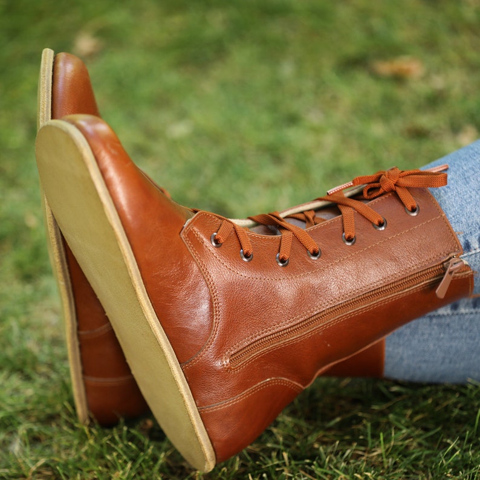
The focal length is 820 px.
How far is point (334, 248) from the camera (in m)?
0.548
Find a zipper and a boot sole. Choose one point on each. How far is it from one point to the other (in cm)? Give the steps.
Zipper: pixel (350, 306), depth ≈ 54.4 cm
Boot sole: pixel (61, 254), depth ≈ 54.1 cm
Offset in the image plane ≈ 19.4 cm
Depth offset = 54.4 - 54.1 = 0.3 cm
Straight-line distance = √(offset in the image plane² + depth offset²) = √(19.4² + 0.3²) = 19.4 cm
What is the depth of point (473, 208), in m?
0.557
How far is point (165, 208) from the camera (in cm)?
50.3
